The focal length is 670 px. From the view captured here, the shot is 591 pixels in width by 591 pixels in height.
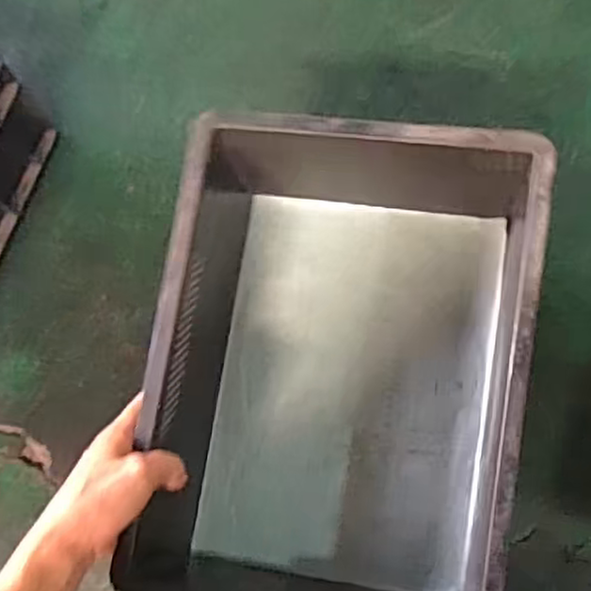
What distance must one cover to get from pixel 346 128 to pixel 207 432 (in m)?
0.260

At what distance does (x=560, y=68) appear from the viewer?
2.139 ft

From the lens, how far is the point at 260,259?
0.581 meters

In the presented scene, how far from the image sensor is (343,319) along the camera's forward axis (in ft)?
1.804

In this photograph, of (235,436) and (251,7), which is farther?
(251,7)

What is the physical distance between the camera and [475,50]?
0.660 metres

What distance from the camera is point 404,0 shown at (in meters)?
0.690

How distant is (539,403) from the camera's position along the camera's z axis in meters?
0.568

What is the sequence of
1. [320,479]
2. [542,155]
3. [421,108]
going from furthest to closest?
1. [421,108]
2. [320,479]
3. [542,155]

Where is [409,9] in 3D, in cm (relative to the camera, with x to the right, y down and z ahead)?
(11.3, -27.0, 68.7)

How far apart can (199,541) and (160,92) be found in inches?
16.58

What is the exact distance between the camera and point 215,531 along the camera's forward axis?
0.521 meters

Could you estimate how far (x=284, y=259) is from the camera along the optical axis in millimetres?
575

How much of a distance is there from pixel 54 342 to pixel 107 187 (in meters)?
0.153

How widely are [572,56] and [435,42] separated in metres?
0.130

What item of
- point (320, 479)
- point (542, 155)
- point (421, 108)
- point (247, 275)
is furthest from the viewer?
point (421, 108)

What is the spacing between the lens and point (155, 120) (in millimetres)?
677

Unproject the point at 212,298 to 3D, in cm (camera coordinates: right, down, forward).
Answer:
(-6.7, 0.6, 56.7)

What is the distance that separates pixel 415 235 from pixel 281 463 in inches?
8.51

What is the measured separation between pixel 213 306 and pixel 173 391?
0.365 feet

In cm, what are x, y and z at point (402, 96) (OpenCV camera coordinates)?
(10.3, -18.2, 65.7)

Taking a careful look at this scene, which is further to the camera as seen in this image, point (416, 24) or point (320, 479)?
point (416, 24)
